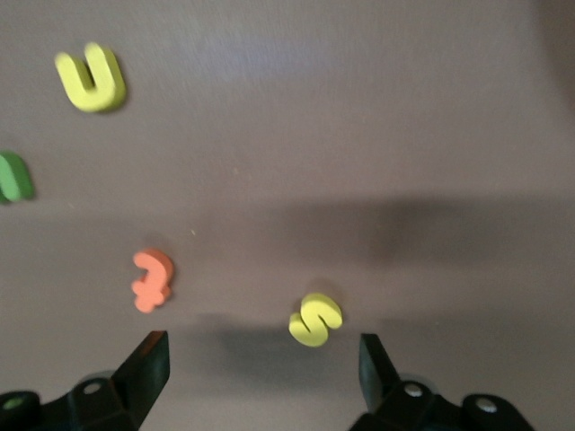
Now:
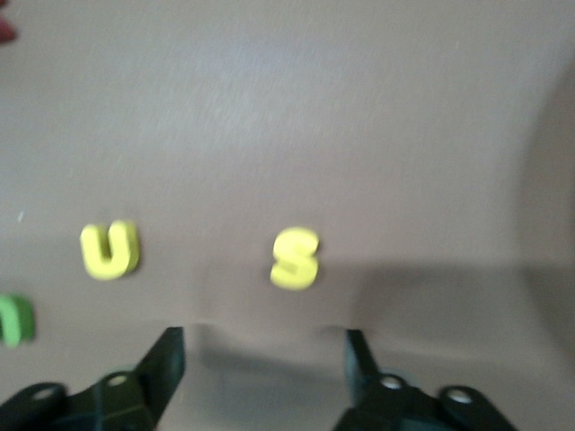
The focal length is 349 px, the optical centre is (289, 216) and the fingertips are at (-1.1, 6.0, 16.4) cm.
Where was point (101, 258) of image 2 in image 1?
[83, 88]
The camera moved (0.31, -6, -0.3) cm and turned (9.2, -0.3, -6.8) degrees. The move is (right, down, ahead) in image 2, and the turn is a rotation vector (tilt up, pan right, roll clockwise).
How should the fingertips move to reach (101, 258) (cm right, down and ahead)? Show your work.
In image 1: (83, 88)
Lens distortion: small
With the camera's turn undone = (83, 88) rotated by (-9.2, 0.3, 6.8) degrees = (108, 127)
Shift in y = 127 − 258 = -131 px
Pixels from centre = 127 − 216 = -89 px
Depth = (focal length × move down − pixels from centre × move ahead) / shift = (349 × (-6) − (-89) × (-0.3)) / (-131) = (-2094 − 26.7) / (-131) = -2120.7 / (-131) = 16.2 cm
Right of the camera ≈ -8.9 cm
Down from the camera ≈ 1.9 cm
Offset = (right, down, depth) − fingertips = (-8.9, 1.9, 16.2) − (-1.1, 6.0, 16.4) = (-7.8, -4.1, -0.2) cm
Between the fingers? no
